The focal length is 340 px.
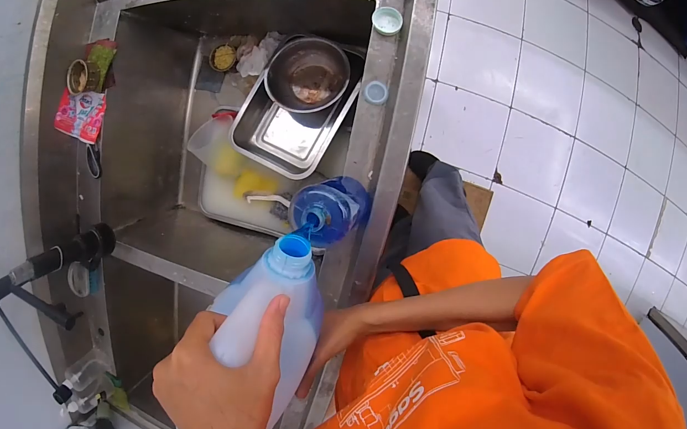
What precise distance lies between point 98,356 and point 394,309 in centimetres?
83.6

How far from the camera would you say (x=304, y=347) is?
1.044ft

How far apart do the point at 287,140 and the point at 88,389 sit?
0.850 m

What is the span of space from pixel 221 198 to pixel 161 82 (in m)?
0.338

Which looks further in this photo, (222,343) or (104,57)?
(104,57)

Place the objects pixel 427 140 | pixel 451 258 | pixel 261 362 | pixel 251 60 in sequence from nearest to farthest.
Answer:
pixel 261 362 → pixel 451 258 → pixel 251 60 → pixel 427 140

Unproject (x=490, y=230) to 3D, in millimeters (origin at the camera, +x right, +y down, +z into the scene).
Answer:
(587, 45, 1262)

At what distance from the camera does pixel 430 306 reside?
0.373 meters

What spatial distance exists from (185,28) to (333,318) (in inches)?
31.58

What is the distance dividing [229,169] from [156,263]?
0.307 meters

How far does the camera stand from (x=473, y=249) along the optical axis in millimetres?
501

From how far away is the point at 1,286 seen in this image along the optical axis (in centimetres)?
33.9

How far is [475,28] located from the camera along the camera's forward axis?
1120 millimetres

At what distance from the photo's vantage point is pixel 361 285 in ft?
1.656

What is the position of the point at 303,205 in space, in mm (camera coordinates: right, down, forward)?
(-43, -9, 370)

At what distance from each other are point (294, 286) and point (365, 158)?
239 millimetres

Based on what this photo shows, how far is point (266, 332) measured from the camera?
0.732 ft

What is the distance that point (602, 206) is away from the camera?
1.156 m

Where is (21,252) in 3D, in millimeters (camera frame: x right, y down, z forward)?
(-677, 51, 476)

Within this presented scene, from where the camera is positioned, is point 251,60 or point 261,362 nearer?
point 261,362

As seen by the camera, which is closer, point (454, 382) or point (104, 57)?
point (454, 382)

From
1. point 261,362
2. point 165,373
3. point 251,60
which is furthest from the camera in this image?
point 251,60

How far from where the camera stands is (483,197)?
1.256 meters
